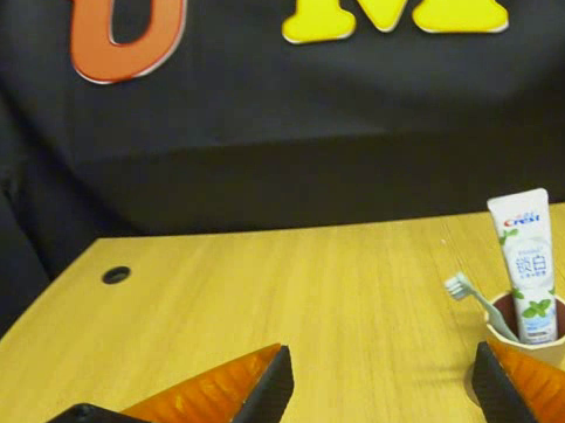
Looking at the spot at pixel (489, 102) and the spot at pixel (319, 245), the one further back is the spot at pixel (319, 245).
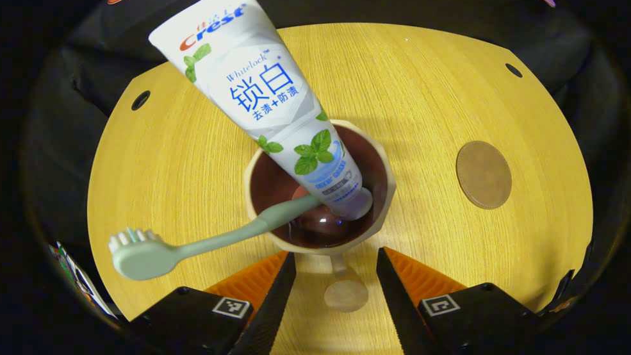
Looking at the spot at pixel (457, 128) and the spot at pixel (296, 49), the one further back is the spot at pixel (296, 49).
